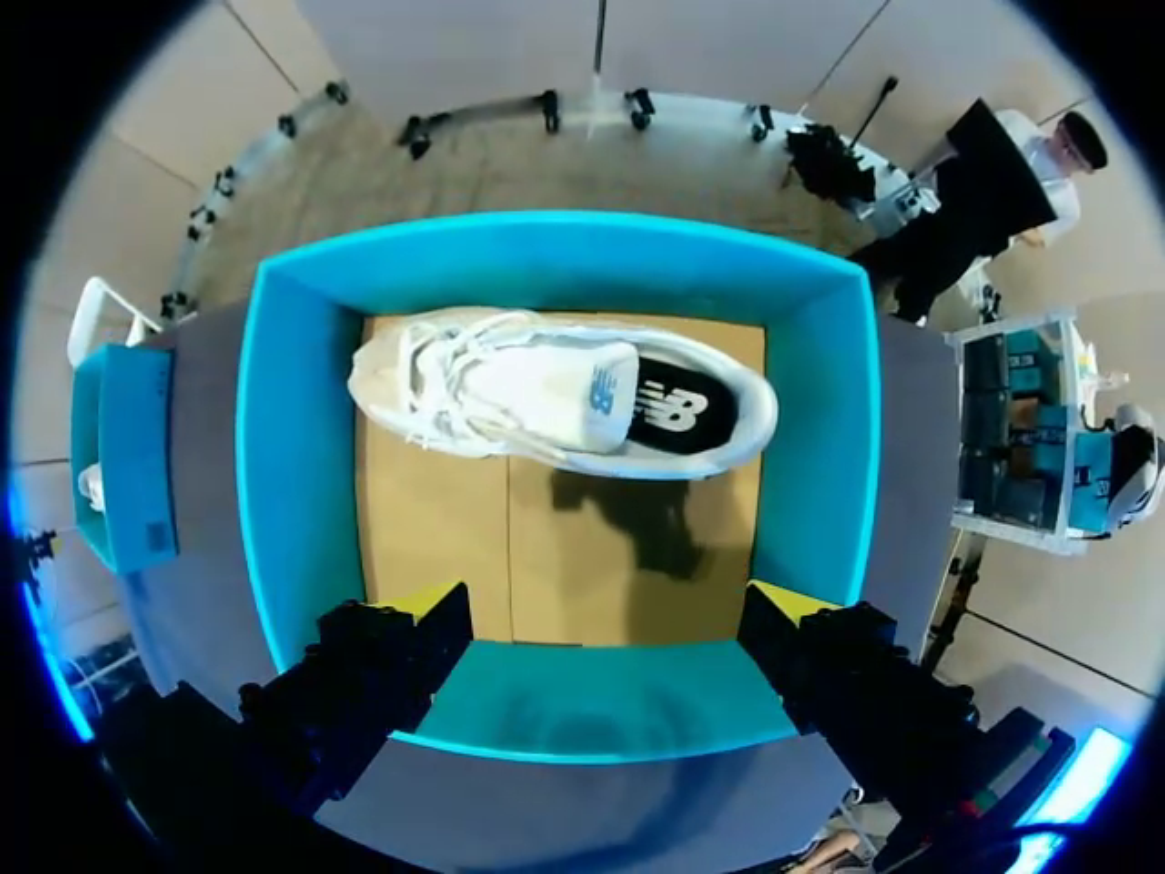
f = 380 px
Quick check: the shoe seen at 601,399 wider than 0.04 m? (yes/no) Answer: Yes
